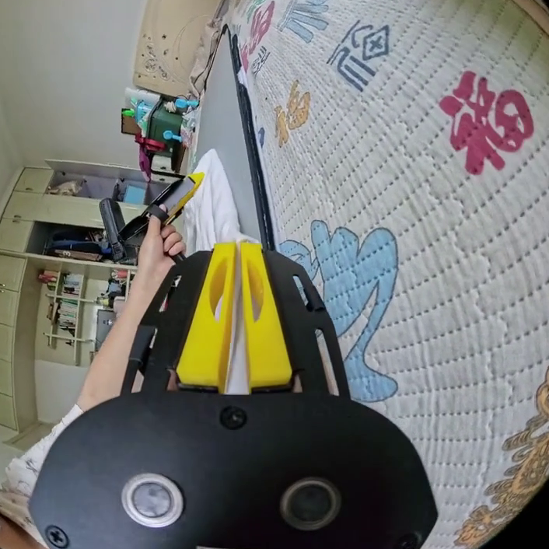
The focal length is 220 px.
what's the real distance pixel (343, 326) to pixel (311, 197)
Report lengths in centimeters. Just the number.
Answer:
14.1
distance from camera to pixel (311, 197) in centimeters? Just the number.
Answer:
23.6
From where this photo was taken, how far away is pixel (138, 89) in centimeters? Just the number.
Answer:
169.6
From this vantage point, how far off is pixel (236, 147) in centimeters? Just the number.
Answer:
39.6
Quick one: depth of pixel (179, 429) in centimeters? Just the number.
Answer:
4.3
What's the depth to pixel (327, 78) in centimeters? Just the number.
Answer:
19.3
